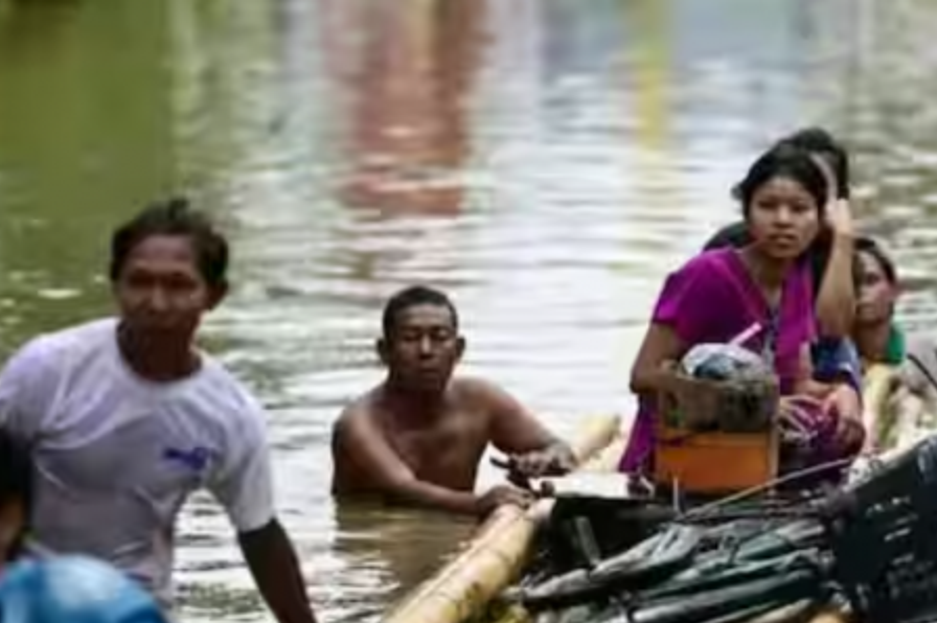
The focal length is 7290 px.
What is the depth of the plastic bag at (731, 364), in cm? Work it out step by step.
Endpoints: (679, 364), (770, 364)
Physical size ≈ 23.4 cm
Apparent size = 770 − 679 = 91 px
Distance from the camera = focal length × physical size ÷ apparent size = 7290 × 23.4 ÷ 91 = 1874.6 cm
